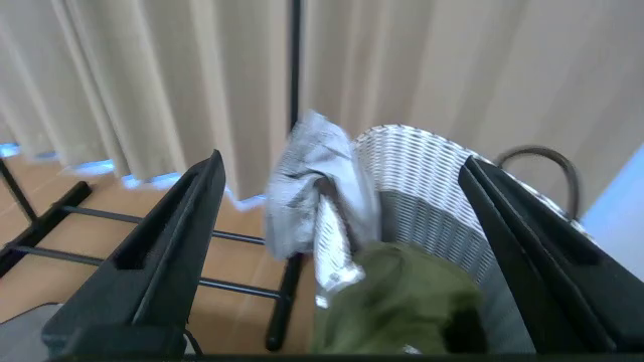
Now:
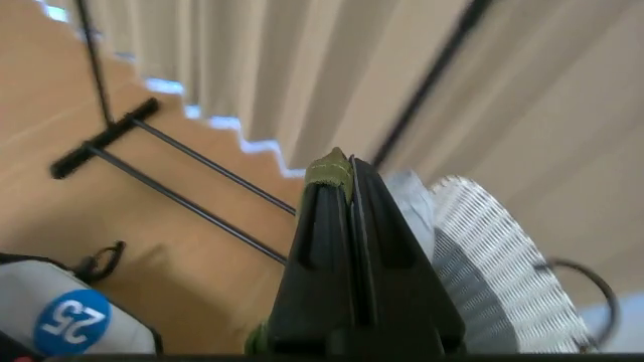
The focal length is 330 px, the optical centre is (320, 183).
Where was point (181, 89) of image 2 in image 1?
[113, 165]
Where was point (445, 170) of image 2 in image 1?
hidden
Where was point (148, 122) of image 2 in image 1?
[82, 205]
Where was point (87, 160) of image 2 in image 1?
[18, 261]
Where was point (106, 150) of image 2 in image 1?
[38, 245]
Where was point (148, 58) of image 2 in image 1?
[67, 144]
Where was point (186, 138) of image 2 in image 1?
[127, 207]
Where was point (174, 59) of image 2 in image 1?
[93, 136]
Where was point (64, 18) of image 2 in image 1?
out of view
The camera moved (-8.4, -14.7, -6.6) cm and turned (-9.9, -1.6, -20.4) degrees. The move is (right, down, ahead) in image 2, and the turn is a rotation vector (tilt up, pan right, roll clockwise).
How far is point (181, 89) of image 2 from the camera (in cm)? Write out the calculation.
In image 1: (113, 165)
Lens distortion: small
Corrected for the turn = (113, 165) rotated by (9.9, 1.6, 20.4) degrees = (147, 36)
Shift in y = 36 − 89 = -53 px
Pixels from centre = 36 − 183 = -147 px
Depth = (focal length × move down − pixels from centre × move ahead) ÷ shift = (330 × (-14.7) − (-147) × (-6.6)) ÷ (-53) = (-4851 − 970.2) ÷ (-53) = -5821.2 ÷ (-53) = 109.8 cm
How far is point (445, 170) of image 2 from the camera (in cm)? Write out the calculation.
In image 1: hidden, so can't triangulate
Depth ≈ 86.9 cm
